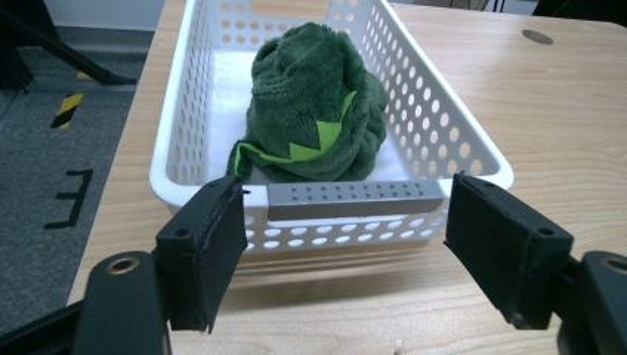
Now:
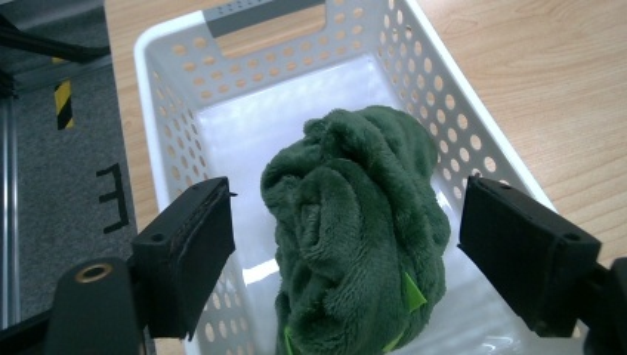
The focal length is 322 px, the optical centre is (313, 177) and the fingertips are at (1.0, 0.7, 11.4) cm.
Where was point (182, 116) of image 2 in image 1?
[204, 49]
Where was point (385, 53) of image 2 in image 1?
[368, 40]
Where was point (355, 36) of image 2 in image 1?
[349, 22]
